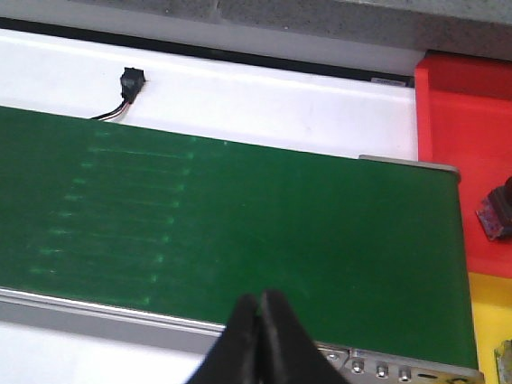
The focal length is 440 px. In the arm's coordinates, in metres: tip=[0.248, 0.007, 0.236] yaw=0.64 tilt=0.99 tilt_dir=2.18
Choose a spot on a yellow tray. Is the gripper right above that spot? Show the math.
Yellow tray: at (507, 304)
Going straight down, the gripper lands: below the picture
Offset right in the picture ≈ 0.200 m
Offset up in the picture ≈ 0.102 m
Picture right, in the arm's axes = (cos(yaw), sin(yaw)) = (cos(0.64), sin(0.64)) = (0.802, 0.597)
Picture up, in the arm's axes = (-sin(yaw), cos(yaw)) = (-0.597, 0.802)
Move = offset right · picture right + offset up · picture up = 0.200 · (0.802, 0.597) + 0.102 · (-0.597, 0.802) = (0.100, 0.201) m
New position = tip + move = (0.248, 0.007) + (0.100, 0.201) = (0.348, 0.208) m
Distance to move = √(0.100² + 0.201²) = 0.225 m
Lined up (within 0.02 m)? 0.225 ≥ 0.02, so no
